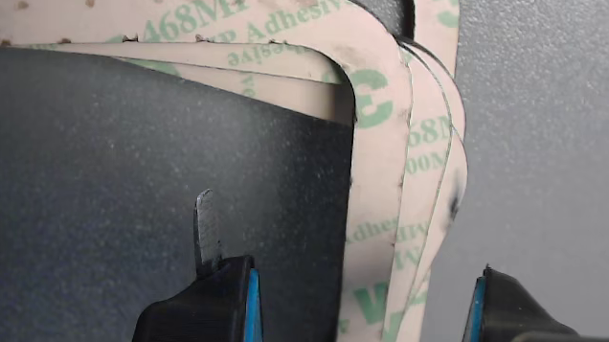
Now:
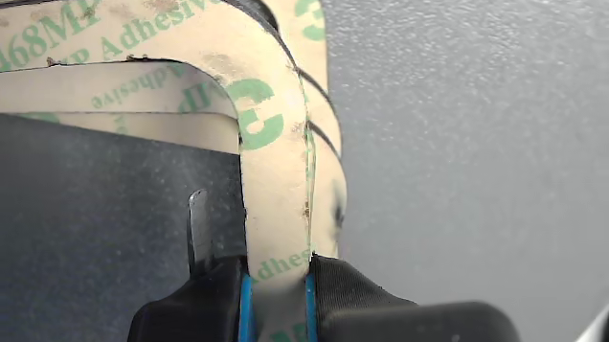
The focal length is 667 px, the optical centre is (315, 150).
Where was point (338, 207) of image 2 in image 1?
[455, 198]
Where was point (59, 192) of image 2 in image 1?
[152, 154]
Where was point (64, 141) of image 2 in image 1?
[167, 100]
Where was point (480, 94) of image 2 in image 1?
[585, 101]
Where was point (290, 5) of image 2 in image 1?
out of view
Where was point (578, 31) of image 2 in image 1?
out of view
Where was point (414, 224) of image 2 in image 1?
[508, 224]
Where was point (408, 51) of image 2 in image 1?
[528, 50]
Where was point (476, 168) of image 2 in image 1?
[572, 173]
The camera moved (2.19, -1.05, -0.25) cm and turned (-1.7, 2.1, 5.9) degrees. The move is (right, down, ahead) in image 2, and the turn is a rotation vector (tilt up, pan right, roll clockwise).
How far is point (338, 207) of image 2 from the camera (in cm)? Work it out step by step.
In image 1: (455, 198)
Lens distortion: small
Without the rotation = (455, 198) rotated by (1.7, -2.1, -5.9) degrees = (433, 165)
Disparity in x = 433 - 338 = 95 px
Pixels from centre = 433 - 315 = 118 px
Depth = (focal length · move right - pixels from centre · move ahead) / disparity = (667 · 2.19 - 118 · (-0.25)) / 95 = (1460.73 - (-29.5)) / 95 = 1490.23 / 95 = 15.7 cm
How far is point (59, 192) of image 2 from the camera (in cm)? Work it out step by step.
In image 1: (152, 154)
Lens distortion: too large to triangulate
Depth ≈ 16.9 cm
